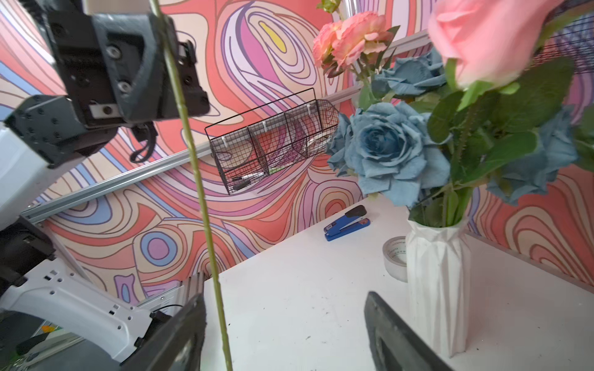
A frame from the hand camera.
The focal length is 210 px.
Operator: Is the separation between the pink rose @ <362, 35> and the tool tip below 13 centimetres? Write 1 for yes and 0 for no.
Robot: 0
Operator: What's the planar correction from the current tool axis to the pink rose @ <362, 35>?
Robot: right by 9.6 centimetres, then up by 13.0 centimetres
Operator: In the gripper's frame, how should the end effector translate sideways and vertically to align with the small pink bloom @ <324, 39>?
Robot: right by 5.5 centimetres, then up by 13.2 centimetres
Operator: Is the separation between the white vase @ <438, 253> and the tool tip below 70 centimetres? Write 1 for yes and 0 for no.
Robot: 1
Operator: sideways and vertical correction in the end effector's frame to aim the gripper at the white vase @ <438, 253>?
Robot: right by 19.8 centimetres, then down by 10.9 centimetres
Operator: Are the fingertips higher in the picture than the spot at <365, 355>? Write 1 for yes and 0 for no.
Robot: 1
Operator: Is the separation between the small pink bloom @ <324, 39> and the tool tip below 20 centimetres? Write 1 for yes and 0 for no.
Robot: 0
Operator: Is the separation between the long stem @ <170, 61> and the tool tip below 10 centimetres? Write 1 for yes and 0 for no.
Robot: 0
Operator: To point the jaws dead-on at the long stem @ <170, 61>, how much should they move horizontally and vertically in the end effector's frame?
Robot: left by 7.3 centimetres, then up by 9.5 centimetres
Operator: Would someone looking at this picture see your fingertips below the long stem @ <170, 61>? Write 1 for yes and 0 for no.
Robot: 1
